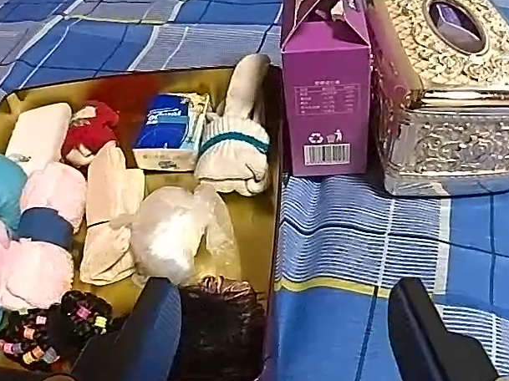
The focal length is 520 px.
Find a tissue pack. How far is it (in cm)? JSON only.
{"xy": [165, 130], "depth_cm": 41.2}
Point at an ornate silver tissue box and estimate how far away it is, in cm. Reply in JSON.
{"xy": [454, 84], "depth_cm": 32.0}
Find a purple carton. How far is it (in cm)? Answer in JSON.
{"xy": [324, 84], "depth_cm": 34.6}
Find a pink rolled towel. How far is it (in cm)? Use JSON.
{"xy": [48, 228], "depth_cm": 34.5}
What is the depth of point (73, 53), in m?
0.581
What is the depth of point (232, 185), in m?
0.368
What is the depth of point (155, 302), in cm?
10.6
